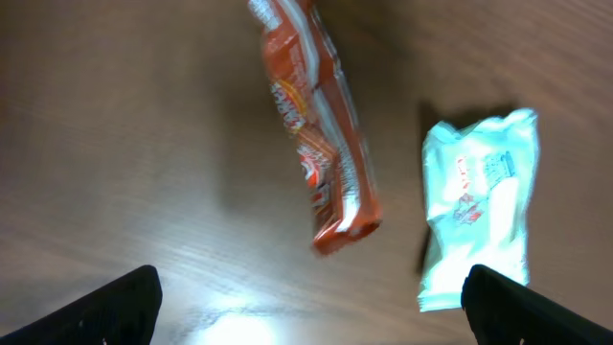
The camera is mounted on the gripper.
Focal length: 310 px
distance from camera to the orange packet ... 18 centimetres
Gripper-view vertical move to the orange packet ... up
